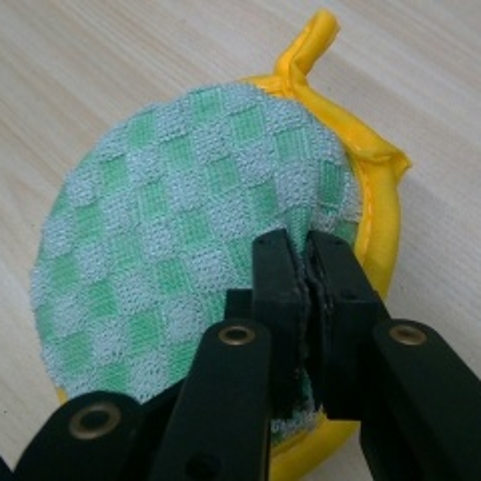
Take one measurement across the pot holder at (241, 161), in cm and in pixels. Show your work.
Real size ≈ 11.6 cm
Edges: (36, 317), (381, 138)
Apparent size = √((381 - 36)² + (317 - 138)²) = 389 px
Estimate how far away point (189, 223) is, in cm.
10.7
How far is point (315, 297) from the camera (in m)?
0.086
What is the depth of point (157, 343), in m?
0.097
